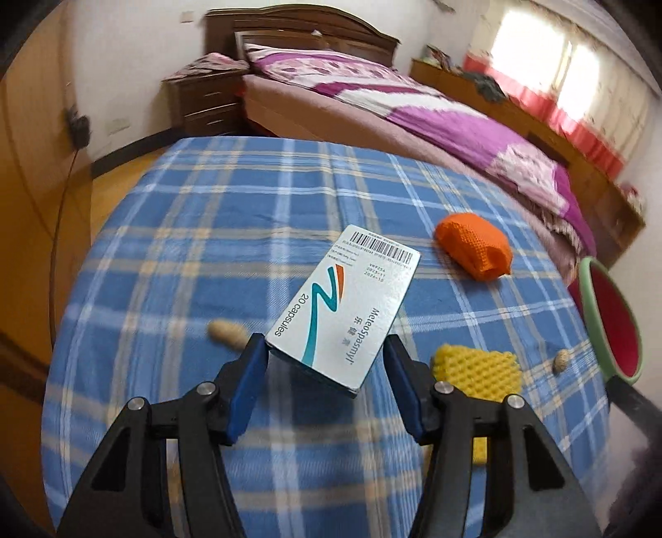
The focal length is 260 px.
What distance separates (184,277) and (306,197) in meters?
0.139

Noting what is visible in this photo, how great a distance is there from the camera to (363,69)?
1.504 meters

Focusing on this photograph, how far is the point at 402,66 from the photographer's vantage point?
2302 mm

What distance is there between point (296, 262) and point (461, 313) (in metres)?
0.140

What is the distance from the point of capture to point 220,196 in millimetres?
225

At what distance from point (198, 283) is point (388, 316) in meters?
0.130

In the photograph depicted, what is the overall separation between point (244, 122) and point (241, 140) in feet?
4.562

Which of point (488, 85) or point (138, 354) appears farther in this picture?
point (488, 85)

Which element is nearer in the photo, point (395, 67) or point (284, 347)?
point (284, 347)

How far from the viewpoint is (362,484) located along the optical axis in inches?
4.03

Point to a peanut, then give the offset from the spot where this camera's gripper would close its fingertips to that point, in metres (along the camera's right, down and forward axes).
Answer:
(226, 333), offset (-0.060, 0.001, 0.009)

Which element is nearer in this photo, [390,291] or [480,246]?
[390,291]

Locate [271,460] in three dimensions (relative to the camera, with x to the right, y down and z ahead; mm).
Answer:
(-30, 98, 105)

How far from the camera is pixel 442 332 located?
17.3 centimetres

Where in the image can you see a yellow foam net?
[476, 371]

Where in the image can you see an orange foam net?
(474, 246)

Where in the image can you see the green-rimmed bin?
[596, 327]

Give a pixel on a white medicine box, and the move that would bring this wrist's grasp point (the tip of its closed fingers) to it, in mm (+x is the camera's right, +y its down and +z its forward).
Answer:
(344,306), offset (8, -19, -13)

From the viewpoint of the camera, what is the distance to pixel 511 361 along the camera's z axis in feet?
0.489

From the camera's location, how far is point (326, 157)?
309 millimetres

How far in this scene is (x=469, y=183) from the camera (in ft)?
1.182

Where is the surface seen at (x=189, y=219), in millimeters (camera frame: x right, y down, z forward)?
(-123, -48, 199)
